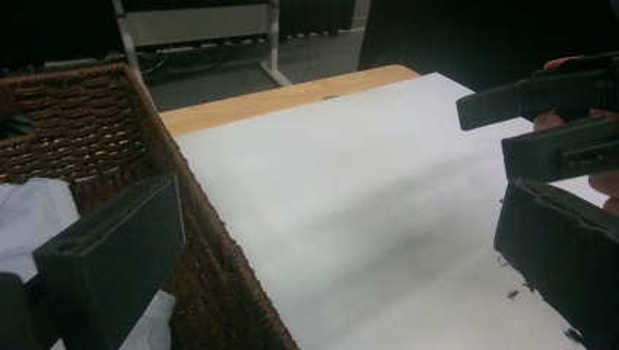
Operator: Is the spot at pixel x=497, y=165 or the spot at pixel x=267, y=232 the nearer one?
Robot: The spot at pixel x=267, y=232 is closer to the camera.
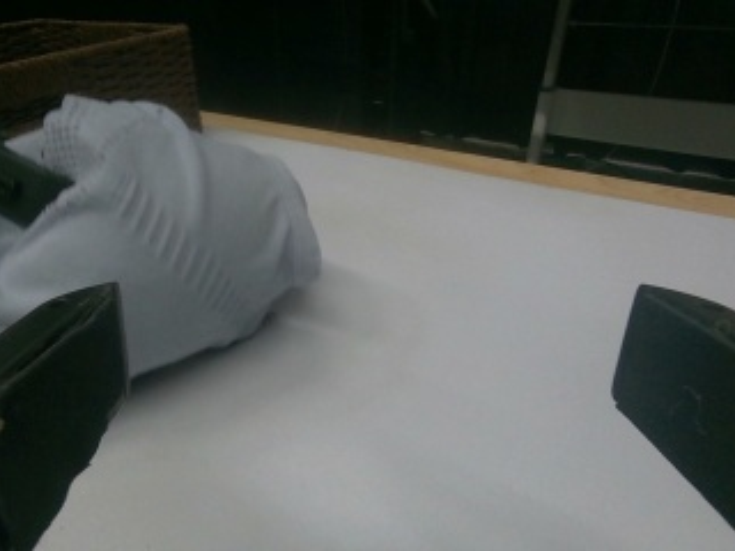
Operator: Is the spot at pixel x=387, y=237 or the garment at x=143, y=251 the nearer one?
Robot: The garment at x=143, y=251 is closer to the camera.
